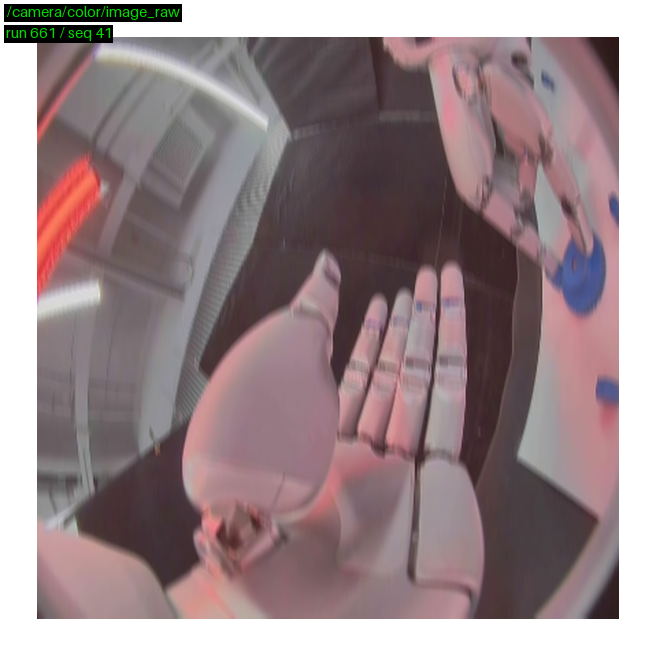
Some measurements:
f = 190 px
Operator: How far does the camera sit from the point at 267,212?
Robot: About 1038 millimeters.
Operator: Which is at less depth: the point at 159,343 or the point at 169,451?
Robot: The point at 169,451 is in front.
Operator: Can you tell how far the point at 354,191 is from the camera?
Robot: The point at 354,191 sits about 826 millimeters away.
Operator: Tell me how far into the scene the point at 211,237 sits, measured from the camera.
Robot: Its depth is about 1301 millimeters.
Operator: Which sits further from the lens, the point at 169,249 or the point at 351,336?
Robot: The point at 169,249 is the farther one.
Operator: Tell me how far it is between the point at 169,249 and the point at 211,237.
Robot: About 674 millimeters.
